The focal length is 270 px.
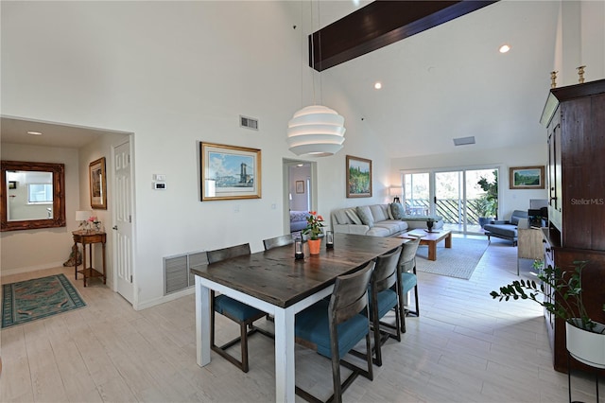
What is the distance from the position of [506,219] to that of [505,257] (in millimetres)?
2599

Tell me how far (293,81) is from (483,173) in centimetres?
608

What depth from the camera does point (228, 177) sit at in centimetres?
416

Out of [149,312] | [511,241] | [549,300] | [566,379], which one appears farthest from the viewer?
[511,241]

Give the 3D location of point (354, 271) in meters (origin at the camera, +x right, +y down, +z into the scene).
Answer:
(0.41, 0.55, 2.13)

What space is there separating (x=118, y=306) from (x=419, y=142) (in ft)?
25.9

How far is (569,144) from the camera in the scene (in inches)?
75.0

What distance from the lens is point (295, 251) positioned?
240cm

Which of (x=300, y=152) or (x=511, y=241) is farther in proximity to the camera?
(x=511, y=241)

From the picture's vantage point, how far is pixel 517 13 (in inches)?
166

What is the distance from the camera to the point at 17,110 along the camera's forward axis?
97.9 inches

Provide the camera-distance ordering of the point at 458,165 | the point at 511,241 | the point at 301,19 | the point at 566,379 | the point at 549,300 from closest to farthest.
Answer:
the point at 566,379, the point at 549,300, the point at 301,19, the point at 511,241, the point at 458,165

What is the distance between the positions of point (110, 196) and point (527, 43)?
7.19 metres

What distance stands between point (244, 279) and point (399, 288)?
1472 mm

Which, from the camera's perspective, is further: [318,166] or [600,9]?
[318,166]

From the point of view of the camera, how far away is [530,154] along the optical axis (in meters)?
6.98

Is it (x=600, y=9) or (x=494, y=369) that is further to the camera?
(x=600, y=9)

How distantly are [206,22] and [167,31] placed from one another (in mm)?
621

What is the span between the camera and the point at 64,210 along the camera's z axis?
17.1 ft

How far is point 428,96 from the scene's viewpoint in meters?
6.27

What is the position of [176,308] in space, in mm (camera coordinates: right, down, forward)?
(-1531, 1301, 3299)

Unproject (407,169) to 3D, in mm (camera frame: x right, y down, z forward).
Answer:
(3443, -1034, 8883)

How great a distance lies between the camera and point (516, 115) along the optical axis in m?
6.17
